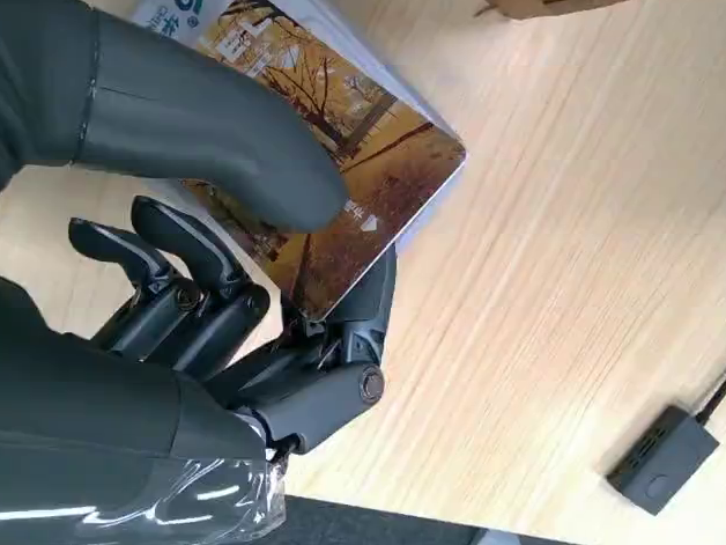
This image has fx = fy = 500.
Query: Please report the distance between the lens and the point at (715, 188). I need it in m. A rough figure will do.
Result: 0.30 m.
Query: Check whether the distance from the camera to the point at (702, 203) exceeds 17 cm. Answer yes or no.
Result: Yes.
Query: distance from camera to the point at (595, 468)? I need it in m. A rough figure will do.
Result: 0.34 m.
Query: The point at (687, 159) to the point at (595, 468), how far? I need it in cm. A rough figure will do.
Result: 21 cm.
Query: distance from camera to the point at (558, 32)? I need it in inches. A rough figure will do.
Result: 9 in.
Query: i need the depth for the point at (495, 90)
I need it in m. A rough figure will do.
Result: 0.22 m.
